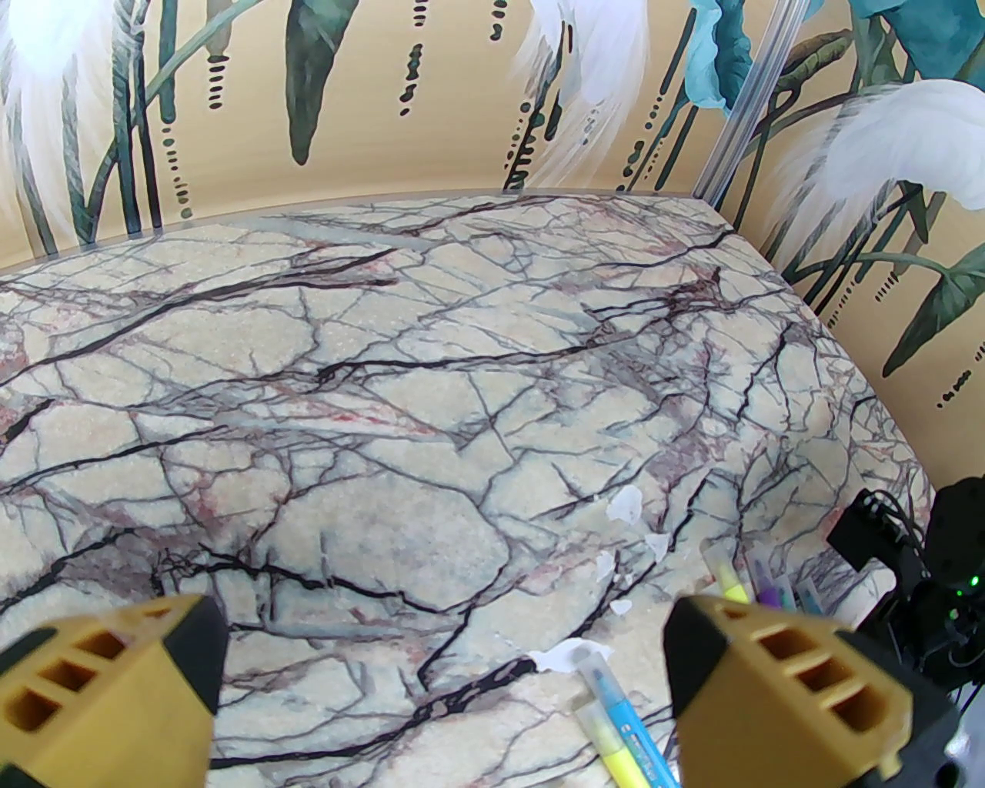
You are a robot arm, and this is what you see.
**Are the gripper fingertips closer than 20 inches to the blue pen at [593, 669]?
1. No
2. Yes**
2.

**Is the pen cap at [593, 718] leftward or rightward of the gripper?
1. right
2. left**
1.

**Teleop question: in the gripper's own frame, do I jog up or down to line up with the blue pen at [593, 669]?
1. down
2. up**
1.

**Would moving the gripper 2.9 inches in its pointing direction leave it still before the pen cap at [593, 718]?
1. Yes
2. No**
2.

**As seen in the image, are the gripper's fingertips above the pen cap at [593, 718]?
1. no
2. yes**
2.

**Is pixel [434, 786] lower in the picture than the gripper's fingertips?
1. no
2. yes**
2.

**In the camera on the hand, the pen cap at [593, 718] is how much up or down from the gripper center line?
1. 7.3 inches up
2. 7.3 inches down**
2.

